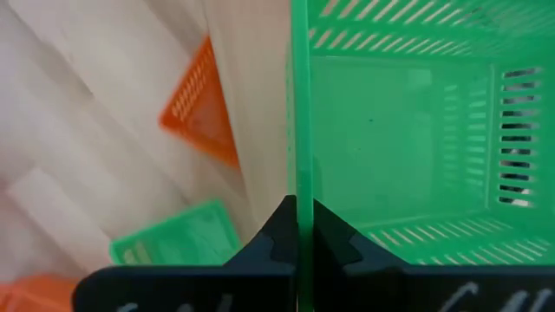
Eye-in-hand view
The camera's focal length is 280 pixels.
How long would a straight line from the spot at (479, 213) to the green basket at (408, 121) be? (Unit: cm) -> 10.9
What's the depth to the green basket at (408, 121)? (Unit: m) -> 0.220
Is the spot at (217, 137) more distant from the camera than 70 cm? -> No
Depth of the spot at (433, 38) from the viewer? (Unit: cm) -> 19.4
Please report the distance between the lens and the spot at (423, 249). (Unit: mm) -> 203
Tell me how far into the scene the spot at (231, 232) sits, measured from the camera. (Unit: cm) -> 33.5
